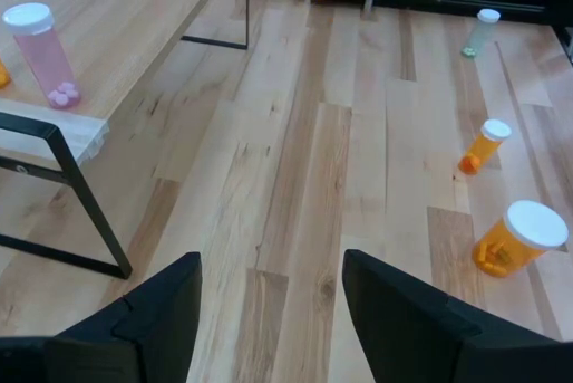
Along the image's horizontal, which way should someone push the orange medicine bottle at pixel <496, 132> to move it toward the small pink bottle at pixel <28, 18>, left or right? left
In a Cartesian frame with y pointing up over the image, would subtracting the y of the small pink bottle at pixel <28, 18> from the y of the white cap at pixel <536, 224> give a negative or positive number? negative
If the only one of the orange medicine bottle at pixel <496, 132> and the small pink bottle at pixel <28, 18> left unmoved is the one nearest the lens, is the small pink bottle at pixel <28, 18> left unmoved? yes
Moving from the small pink bottle at pixel <28, 18> to the orange medicine bottle at pixel <496, 132>, does the horizontal pixel coordinate increase? yes
Leaving out the nearer of the orange medicine bottle at pixel <496, 132> and the small pink bottle at pixel <28, 18> to the camera, is the orange medicine bottle at pixel <496, 132> the one left? yes
If this photo were flipped upside down, would the orange medicine bottle at pixel <496, 132> appear above the small pink bottle at pixel <28, 18>? yes
